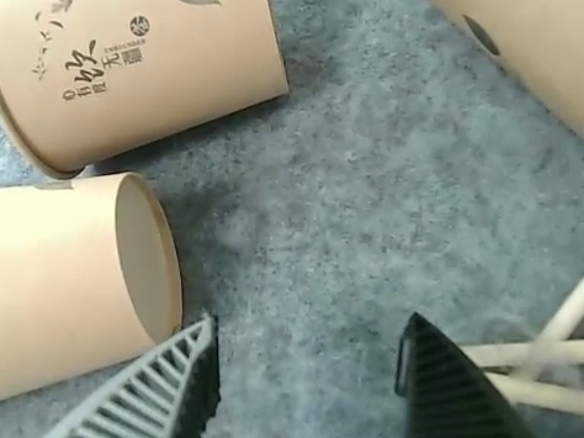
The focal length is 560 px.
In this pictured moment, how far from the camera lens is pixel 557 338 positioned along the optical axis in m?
0.136

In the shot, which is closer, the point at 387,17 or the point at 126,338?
the point at 126,338

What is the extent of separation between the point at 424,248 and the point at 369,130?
4.1 centimetres

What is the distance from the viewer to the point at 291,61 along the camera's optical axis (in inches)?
7.44

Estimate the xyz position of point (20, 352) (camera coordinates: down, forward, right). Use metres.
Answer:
(0.032, 0.130, -0.064)

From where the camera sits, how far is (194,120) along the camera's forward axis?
0.554ft

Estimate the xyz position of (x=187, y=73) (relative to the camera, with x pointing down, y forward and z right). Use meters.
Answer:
(-0.040, 0.152, -0.028)

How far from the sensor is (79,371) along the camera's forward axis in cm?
14.1

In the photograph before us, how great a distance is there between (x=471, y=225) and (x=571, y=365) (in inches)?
1.69

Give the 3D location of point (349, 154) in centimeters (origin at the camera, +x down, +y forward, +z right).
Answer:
(-2.0, 17.2, 1.8)

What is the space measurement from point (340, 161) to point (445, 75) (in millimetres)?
41

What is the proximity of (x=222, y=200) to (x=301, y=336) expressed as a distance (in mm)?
51

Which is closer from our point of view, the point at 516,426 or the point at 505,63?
the point at 516,426

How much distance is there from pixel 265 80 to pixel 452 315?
84 mm

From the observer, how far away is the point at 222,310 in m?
0.166

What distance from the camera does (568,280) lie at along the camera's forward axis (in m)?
0.146

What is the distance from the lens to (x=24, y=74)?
0.144 metres

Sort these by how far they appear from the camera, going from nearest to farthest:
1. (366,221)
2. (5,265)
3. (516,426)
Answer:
1. (516,426)
2. (5,265)
3. (366,221)

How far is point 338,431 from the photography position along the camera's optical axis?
14.8 cm

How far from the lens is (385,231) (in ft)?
0.532

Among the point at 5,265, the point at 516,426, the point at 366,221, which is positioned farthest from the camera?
the point at 366,221

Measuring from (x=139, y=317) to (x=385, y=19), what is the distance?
124 mm
